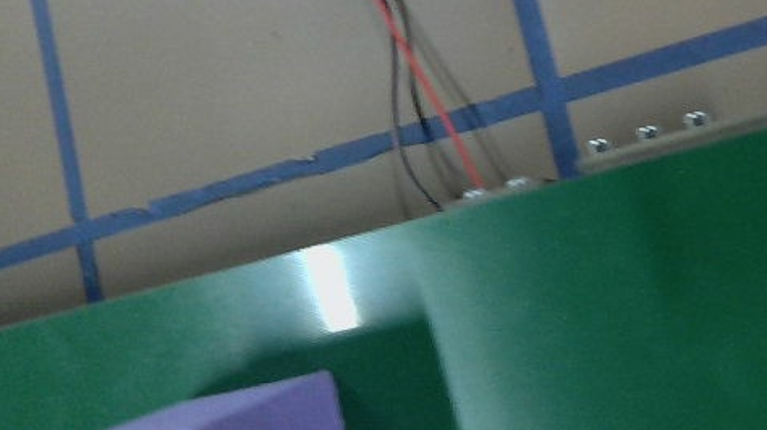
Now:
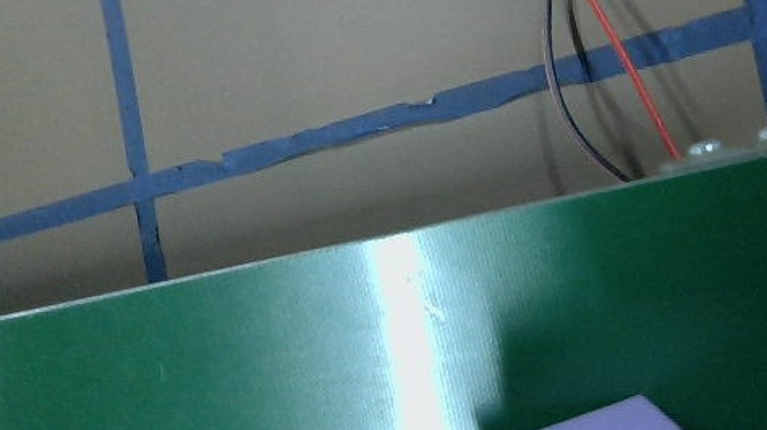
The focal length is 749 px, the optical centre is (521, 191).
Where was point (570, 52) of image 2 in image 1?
[414, 119]
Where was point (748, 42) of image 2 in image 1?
[539, 112]
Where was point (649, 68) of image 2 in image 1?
[470, 131]
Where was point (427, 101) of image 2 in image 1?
[310, 158]
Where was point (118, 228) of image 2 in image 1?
[62, 265]
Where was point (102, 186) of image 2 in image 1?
[48, 232]
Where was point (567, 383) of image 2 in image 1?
[387, 364]
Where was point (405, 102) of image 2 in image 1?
[292, 159]
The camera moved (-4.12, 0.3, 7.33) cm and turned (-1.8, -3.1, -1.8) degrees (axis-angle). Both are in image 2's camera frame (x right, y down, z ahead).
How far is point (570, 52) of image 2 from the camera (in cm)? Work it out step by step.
Same point in image 1: (414, 119)
Lens distortion: small
With the camera's turn undone = (414, 119) rotated by (1.8, 3.1, 1.8) degrees = (457, 93)
Disparity in x = 457 - 570 = -113 px
Pixels from centre = 457 - 521 = -64 px
Depth = (focal length * move right - pixels from centre * move ahead) / disparity = (749 * (-4.12) - (-64) * 7.33) / (-113) = (-3085.88 - (-469.12)) / (-113) = -2616.76 / (-113) = 23.2 cm
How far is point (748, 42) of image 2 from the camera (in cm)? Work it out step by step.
Same point in image 1: (539, 112)
Lens distortion: small
With the camera's turn undone = (539, 112) rotated by (1.8, 3.1, 1.8) degrees = (583, 89)
Disparity in x = 583 - 748 = -165 px
Pixels from centre = 583 - 521 = 62 px
Depth = (focal length * move right - pixels from centre * move ahead) / disparity = (749 * (-4.12) - 62 * 7.33) / (-165) = (-3085.88 - 454.46) / (-165) = -3540.34 / (-165) = 21.5 cm
